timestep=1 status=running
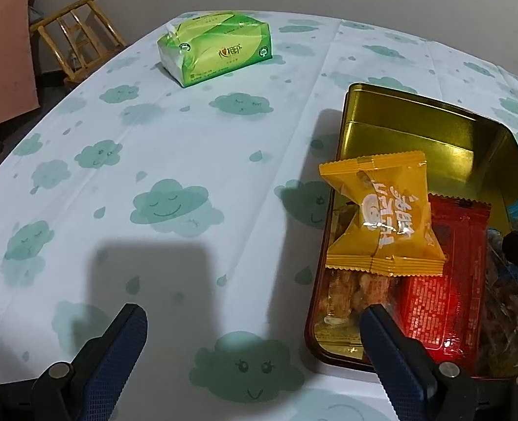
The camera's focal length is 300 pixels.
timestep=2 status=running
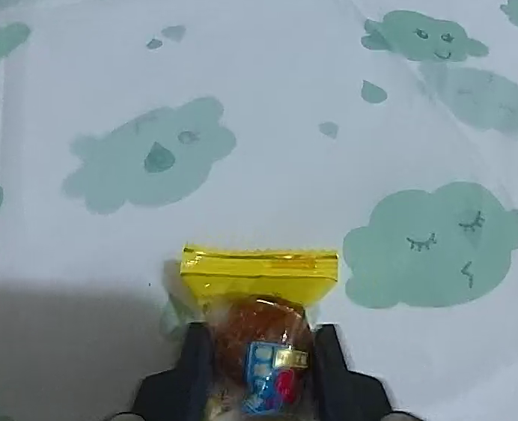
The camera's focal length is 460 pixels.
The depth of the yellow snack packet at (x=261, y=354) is 10.7 cm.
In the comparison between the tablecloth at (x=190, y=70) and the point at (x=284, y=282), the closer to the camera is the point at (x=284, y=282).
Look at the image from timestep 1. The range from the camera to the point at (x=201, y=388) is 15.7 cm.
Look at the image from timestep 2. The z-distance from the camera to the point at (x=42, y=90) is 18.9 cm.
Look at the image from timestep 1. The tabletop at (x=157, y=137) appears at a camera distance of 29.8 cm.
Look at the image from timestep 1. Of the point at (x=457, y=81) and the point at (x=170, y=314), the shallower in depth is the point at (x=170, y=314).
